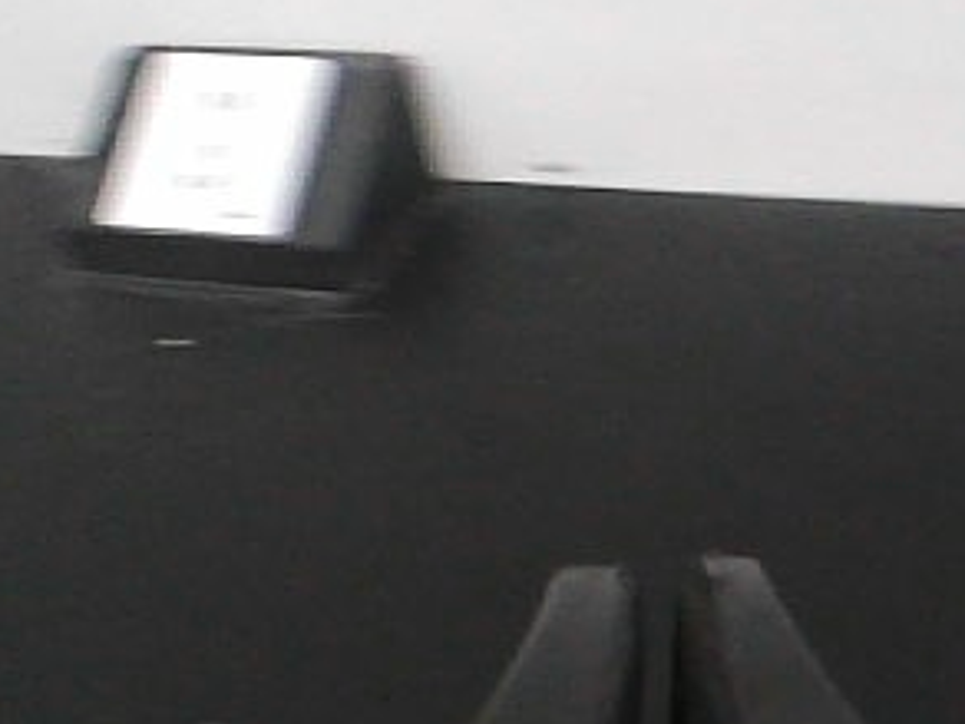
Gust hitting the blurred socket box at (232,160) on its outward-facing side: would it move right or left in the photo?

right

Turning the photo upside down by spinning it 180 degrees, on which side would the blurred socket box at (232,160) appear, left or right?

right

